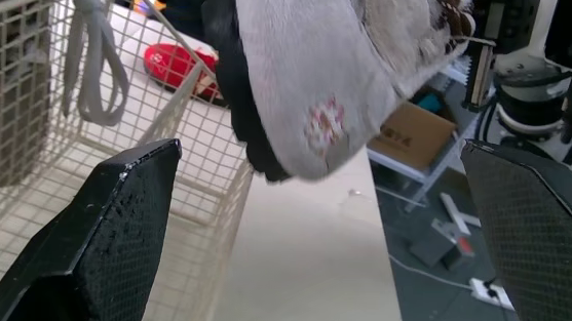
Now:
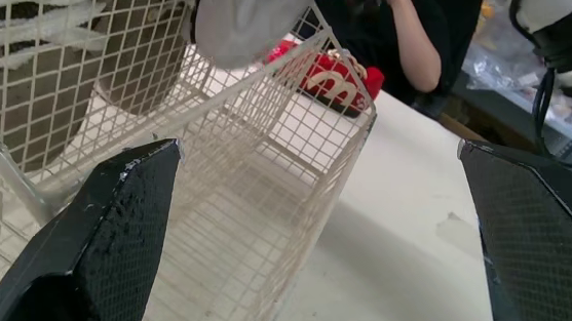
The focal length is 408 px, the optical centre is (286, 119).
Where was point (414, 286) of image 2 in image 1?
[325, 278]
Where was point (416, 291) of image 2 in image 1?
[328, 283]
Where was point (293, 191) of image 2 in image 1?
[199, 215]
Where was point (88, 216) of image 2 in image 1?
on the gripper
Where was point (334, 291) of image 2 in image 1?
[253, 311]
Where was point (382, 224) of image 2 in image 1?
[290, 222]
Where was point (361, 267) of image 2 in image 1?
[276, 275]
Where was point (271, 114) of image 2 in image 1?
hidden
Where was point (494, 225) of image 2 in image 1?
on the gripper
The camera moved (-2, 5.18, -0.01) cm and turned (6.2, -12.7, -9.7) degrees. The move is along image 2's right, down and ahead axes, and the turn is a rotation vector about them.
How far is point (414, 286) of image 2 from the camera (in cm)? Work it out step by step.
Same point in image 1: (325, 278)
Lens distortion: small
Corrected for the turn = (325, 278) rotated by (-6.2, 12.7, 9.7) degrees = (389, 352)
Parallax in y = 352 - 286 = 66 px
Pixels from centre = 352 - 119 = 233 px
Depth = (focal length * move down - pixels from centre * move ahead) / parallax = (408 * 5.18 - 233 * (-0.01)) / 66 = (2113.44 - (-2.33)) / 66 = 2115.77 / 66 = 32.1 cm
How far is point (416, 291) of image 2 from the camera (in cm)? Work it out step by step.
Same point in image 1: (328, 283)
Lens distortion: small
Corrected for the turn = (328, 283) rotated by (-6.2, 12.7, 9.7) degrees = (392, 359)
Parallax in y = 359 - 291 = 68 px
Pixels from centre = 359 - 119 = 240 px
Depth = (focal length * move down - pixels from centre * move ahead) / parallax = (408 * 5.18 - 240 * (-0.01)) / 68 = (2113.44 - (-2.4)) / 68 = 2115.84 / 68 = 31.1 cm
